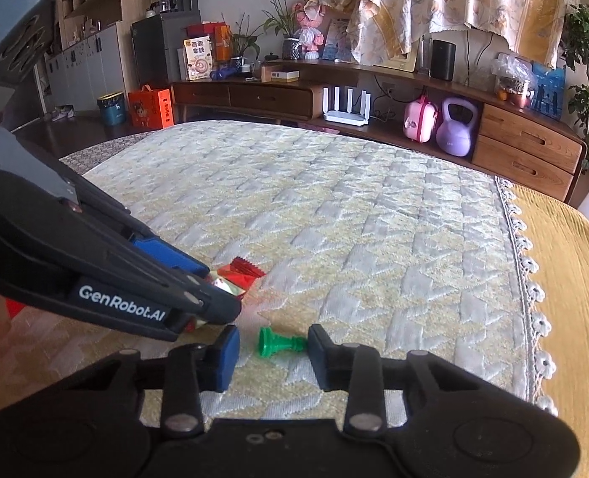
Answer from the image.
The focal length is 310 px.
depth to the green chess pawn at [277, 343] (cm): 16
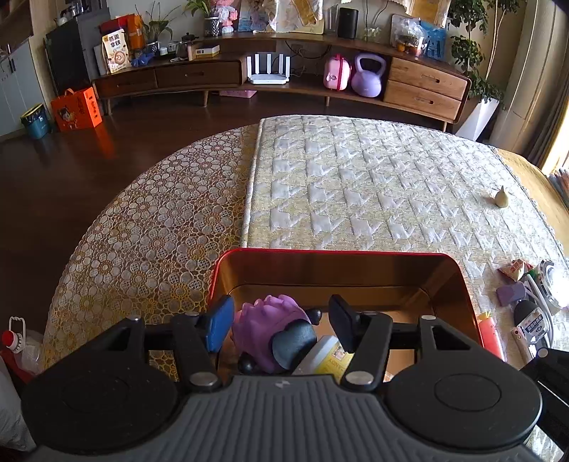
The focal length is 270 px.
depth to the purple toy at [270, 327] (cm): 15
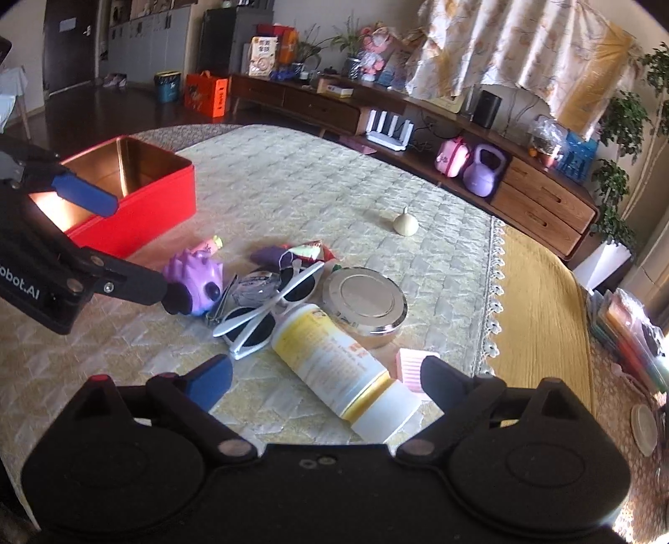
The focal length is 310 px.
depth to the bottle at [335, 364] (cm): 19
